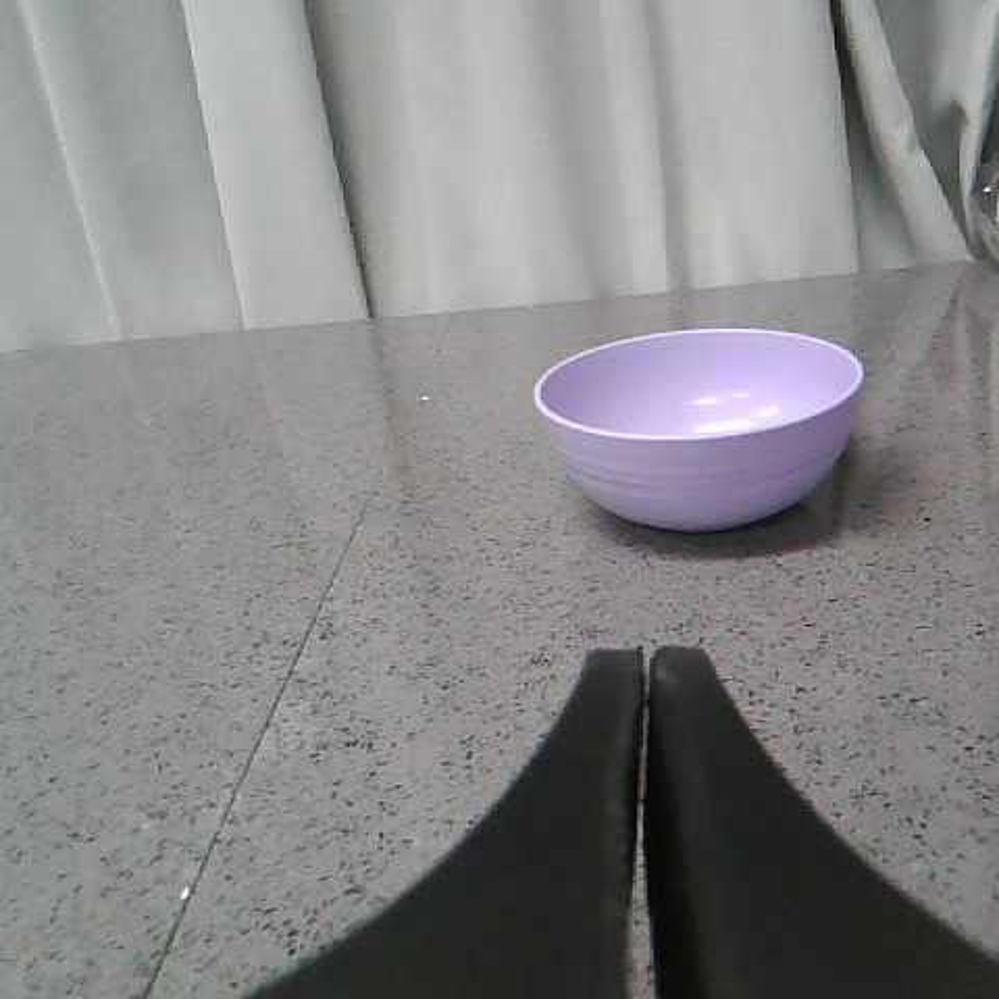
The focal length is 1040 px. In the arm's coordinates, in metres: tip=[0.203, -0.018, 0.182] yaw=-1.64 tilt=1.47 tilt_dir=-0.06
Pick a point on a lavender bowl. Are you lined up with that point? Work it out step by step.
Lavender bowl: at (716, 458)
Where the gripper would land if it went straight down: below the picture
Gap right in the picture: about 0.024 m
Gap up in the picture: about 0.233 m
Picture right, in the arm's axes = (cos(yaw), sin(yaw)) = (cos(-1.64), sin(-1.64)) = (-0.069, -0.998)
Picture up, in the arm's axes = (-sin(yaw), cos(yaw)) = (0.998, -0.069)
Move = gap right * picture right + gap up * picture up = 0.024 * (-0.069, -0.998) + 0.233 * (0.998, -0.069) = (0.231, -0.040) m
New position = tip + move = (0.203, -0.018) + (0.231, -0.040) = (0.434, -0.058) m
Distance to move = sqrt(0.231^2 + (-0.040)^2) = 0.234 m
Lined up (within 0.02 m)? 0.234 >= 0.02, so no
